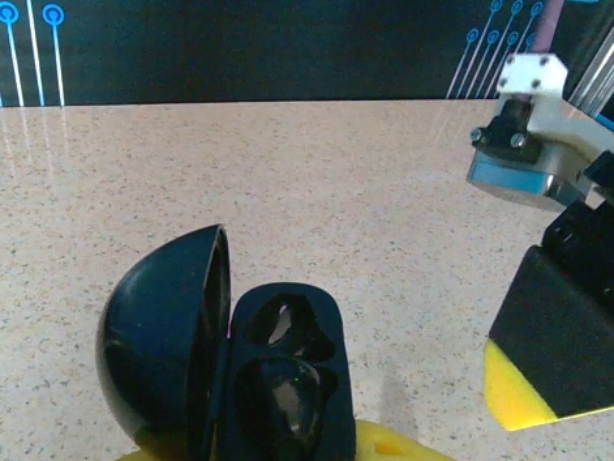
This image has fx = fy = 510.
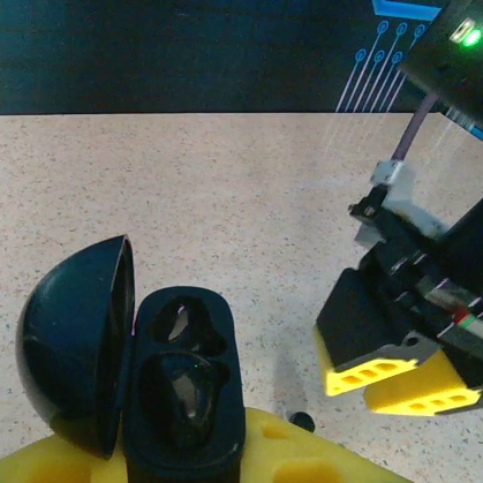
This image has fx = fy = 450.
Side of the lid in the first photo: left.
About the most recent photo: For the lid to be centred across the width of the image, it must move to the right.
